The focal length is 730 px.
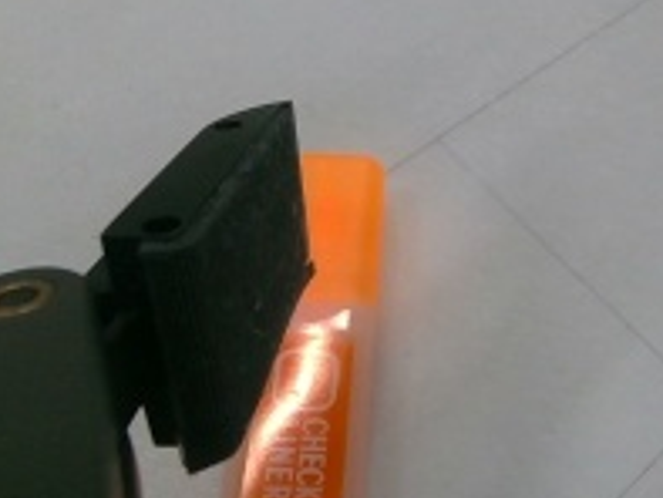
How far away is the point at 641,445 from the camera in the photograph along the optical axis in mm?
146

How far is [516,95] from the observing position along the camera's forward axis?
19.2 cm

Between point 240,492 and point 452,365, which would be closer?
point 240,492

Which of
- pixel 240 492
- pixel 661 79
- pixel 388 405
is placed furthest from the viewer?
pixel 661 79

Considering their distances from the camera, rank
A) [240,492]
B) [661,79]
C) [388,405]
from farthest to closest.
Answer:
[661,79] → [388,405] → [240,492]

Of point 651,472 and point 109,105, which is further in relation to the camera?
point 109,105

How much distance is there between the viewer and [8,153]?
19.6 centimetres

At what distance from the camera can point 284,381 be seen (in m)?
0.143

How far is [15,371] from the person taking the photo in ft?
0.239

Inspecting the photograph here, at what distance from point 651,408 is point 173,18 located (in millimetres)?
163

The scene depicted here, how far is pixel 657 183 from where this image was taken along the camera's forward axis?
0.175m

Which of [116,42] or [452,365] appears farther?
[116,42]

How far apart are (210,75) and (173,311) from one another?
13.4cm

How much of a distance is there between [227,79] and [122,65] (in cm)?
2.8

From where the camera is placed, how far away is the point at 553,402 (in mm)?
153

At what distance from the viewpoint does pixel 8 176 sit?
7.59 inches

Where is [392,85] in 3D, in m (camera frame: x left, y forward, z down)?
(-0.017, 0.197, -0.044)

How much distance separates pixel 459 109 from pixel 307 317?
0.251ft

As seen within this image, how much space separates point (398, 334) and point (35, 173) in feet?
0.319

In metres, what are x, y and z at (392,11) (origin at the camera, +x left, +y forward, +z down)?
(-0.018, 0.210, -0.069)

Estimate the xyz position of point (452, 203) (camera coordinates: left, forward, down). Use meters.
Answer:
(-0.030, 0.178, -0.011)

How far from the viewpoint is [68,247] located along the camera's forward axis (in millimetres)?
182
